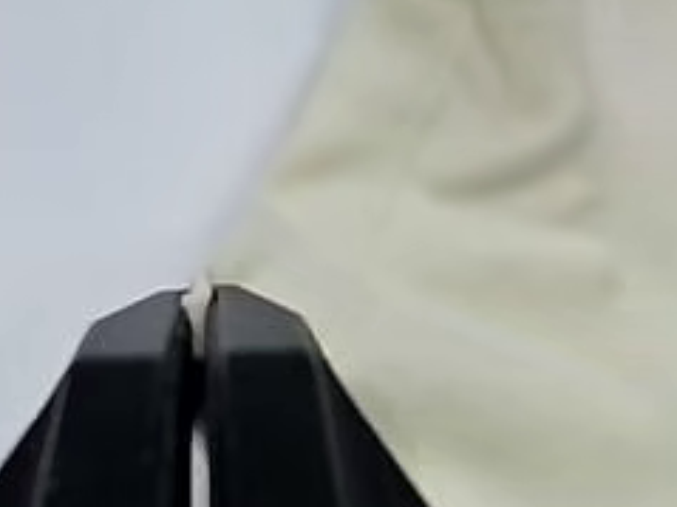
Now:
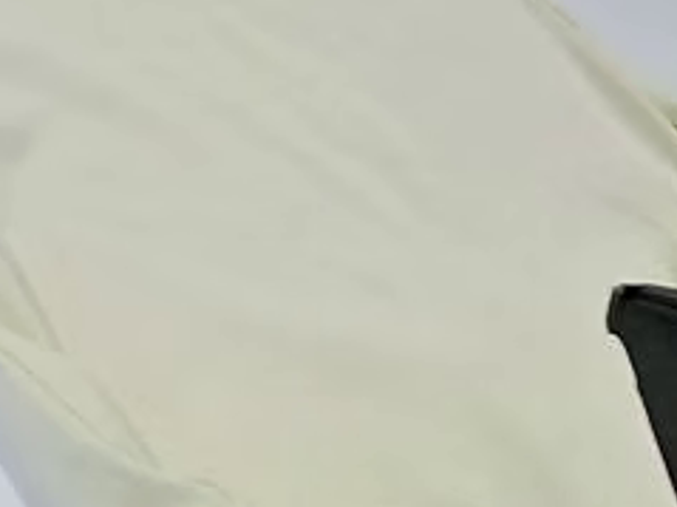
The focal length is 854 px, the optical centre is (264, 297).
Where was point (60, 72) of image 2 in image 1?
out of view
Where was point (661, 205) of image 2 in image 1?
out of view
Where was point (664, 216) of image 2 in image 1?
out of view
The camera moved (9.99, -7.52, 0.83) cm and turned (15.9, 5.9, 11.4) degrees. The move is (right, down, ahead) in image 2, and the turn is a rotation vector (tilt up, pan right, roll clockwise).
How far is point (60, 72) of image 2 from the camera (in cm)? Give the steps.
In image 1: out of view, so can't triangulate
Estimated depth: about 27.9 cm
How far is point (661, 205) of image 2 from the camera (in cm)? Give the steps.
In image 1: out of view, so can't triangulate
Estimated depth: about 33.3 cm
